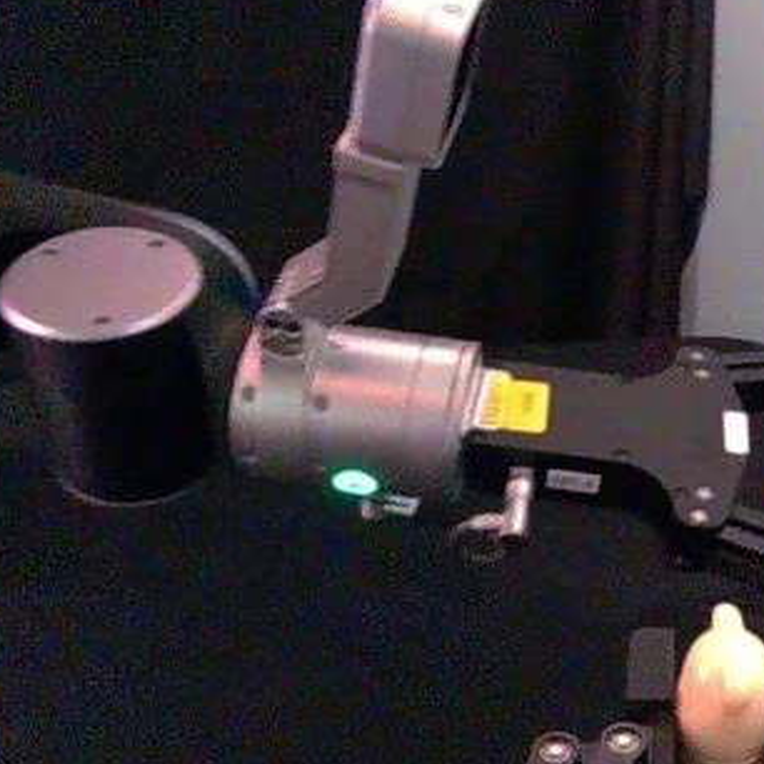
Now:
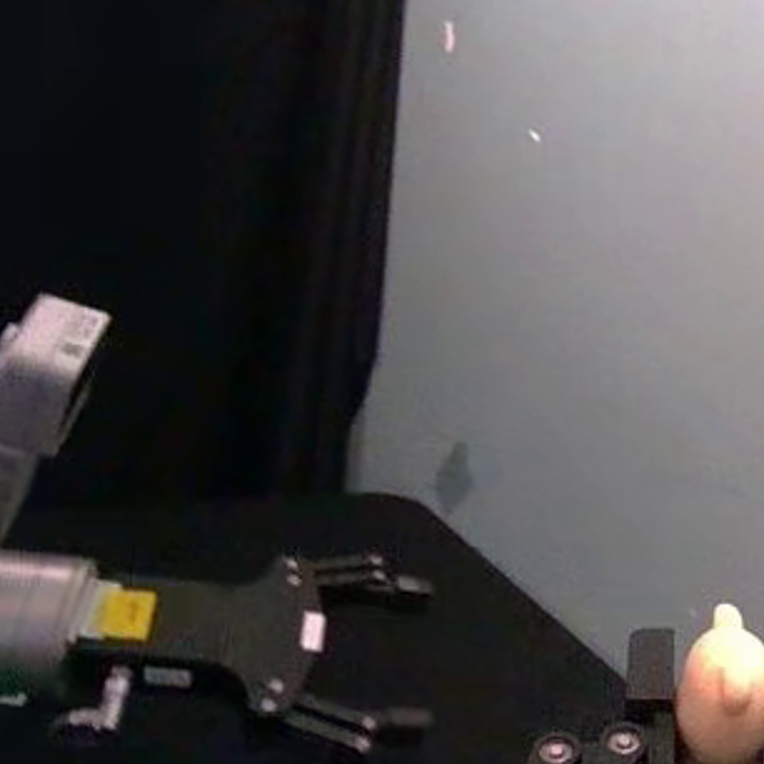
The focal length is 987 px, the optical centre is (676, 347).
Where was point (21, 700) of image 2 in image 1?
[413, 506]
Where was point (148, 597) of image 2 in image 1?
[541, 388]
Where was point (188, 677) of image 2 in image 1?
[596, 483]
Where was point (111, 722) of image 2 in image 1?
[518, 528]
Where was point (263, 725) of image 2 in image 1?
[695, 541]
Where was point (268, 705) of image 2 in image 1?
[699, 516]
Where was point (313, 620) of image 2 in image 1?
[734, 420]
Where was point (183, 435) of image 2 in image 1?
[520, 286]
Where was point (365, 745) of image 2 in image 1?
out of view
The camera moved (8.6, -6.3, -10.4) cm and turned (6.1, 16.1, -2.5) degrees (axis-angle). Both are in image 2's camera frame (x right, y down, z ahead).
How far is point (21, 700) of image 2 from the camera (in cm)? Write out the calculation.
Same point in image 1: (413, 506)
Lens distortion: too large to triangulate
Depth by eye ≈ 40.1 cm
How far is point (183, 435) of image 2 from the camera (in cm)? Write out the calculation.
Same point in image 1: (520, 286)
Lens distortion: small
With the camera's turn undone = (520, 286) rotated by (-6.1, -16.1, 2.5) degrees = (215, 377)
Parallax in y = 377 − 435 = -58 px
Pixels from centre = 377 − 347 = 30 px
Depth = (focal length × move down − pixels from centre × move ahead) ÷ parallax = (987 × (-6.3) − 30 × (-10.4)) ÷ (-58) = (-6218.1 − (-312)) ÷ (-58) = -5906.1 ÷ (-58) = 101.8 cm
